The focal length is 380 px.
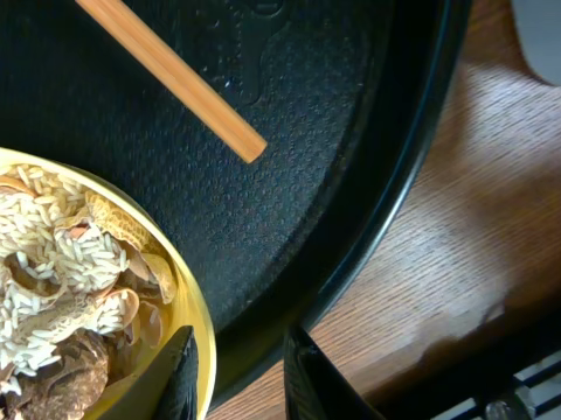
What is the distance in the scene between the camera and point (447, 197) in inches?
6.64

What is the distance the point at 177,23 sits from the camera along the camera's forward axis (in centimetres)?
12.4

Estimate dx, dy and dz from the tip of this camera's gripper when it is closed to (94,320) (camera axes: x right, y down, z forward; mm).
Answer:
(-53, 4, 28)

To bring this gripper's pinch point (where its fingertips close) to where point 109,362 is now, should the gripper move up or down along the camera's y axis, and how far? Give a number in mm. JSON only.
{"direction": "down", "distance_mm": 22}

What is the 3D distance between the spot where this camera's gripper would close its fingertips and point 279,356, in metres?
0.063

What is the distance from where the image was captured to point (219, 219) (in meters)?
0.146

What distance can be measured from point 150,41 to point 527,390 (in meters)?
0.210

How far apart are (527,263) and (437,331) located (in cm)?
5.3

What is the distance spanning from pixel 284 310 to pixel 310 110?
0.261ft

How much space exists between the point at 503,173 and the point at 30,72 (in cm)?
18.8

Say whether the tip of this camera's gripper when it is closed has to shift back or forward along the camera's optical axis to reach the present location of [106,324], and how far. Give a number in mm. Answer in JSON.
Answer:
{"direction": "forward", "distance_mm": 34}

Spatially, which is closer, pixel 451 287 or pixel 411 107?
pixel 411 107

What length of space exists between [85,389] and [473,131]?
0.575ft

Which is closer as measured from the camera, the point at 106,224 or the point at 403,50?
the point at 106,224

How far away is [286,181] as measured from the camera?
0.148 m

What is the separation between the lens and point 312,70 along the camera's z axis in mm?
139

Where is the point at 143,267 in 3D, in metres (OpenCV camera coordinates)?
(-0.045, 0.019, 0.121)

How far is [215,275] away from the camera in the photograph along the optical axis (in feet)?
0.499

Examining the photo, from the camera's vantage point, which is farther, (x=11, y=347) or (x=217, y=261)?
(x=217, y=261)

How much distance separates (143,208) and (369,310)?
4.31 inches

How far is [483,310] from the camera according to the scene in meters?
0.191

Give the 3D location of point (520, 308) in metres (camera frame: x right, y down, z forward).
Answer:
(0.117, 0.048, 0.196)

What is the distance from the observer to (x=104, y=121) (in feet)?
0.414

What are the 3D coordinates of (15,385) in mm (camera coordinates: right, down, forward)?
(-83, 55, 111)

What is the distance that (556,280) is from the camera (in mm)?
196

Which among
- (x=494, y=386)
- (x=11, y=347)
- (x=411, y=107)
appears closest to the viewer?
(x=11, y=347)

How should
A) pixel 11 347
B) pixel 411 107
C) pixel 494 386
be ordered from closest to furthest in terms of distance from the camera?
pixel 11 347 → pixel 411 107 → pixel 494 386
